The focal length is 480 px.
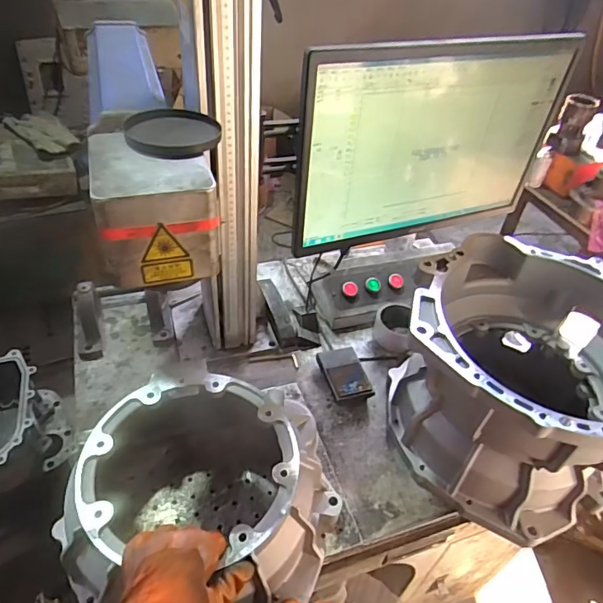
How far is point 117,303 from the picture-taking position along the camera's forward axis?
91.4cm

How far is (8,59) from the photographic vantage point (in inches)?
83.38

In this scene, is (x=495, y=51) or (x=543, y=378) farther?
(x=543, y=378)

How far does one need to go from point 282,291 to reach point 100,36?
20.86 inches

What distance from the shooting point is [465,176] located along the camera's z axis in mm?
770

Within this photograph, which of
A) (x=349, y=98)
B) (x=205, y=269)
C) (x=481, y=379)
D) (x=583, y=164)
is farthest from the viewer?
(x=583, y=164)

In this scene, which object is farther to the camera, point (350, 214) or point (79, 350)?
point (79, 350)

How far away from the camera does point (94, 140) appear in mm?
441

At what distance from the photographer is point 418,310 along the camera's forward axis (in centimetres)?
59.9

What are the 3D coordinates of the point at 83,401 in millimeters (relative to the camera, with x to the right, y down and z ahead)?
(-342, 157, 748)

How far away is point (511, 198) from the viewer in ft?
2.804

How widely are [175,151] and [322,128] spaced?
0.748 feet

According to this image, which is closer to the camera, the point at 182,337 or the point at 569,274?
the point at 569,274

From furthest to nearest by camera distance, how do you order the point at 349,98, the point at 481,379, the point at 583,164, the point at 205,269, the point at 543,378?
1. the point at 583,164
2. the point at 543,378
3. the point at 349,98
4. the point at 481,379
5. the point at 205,269

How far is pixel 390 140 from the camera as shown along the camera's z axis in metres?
0.660

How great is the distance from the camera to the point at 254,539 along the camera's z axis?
490 mm

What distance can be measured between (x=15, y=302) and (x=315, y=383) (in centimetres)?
122.9

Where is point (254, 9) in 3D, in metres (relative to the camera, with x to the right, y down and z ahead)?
(-0.049, -0.306, 0.502)

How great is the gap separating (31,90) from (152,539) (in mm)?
2339

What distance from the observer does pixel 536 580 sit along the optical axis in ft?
4.645

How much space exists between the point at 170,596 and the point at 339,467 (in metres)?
0.337

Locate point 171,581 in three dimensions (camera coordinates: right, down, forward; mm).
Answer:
(-115, 247, 421)

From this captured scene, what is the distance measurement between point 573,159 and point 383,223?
1.634 m
